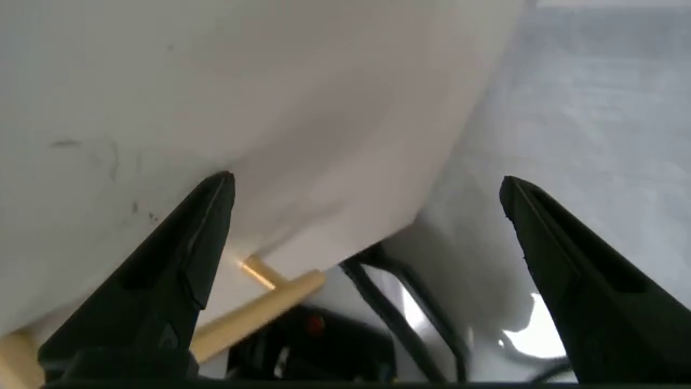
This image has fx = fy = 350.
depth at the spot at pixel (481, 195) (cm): 65.9
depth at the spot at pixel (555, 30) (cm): 61.3
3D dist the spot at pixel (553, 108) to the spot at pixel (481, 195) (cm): 19.4
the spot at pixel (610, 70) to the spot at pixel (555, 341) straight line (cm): 48.0
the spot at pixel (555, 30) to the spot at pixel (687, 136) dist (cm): 26.6
